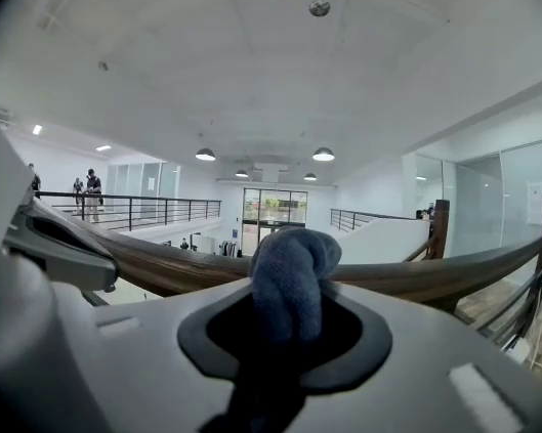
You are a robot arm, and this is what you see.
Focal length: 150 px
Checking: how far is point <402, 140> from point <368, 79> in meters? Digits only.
1.34

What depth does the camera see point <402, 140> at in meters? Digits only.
1.88

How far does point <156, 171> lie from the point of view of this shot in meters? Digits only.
5.20

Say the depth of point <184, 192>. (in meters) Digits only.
5.56

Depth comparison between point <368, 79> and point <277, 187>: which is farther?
point <277, 187>

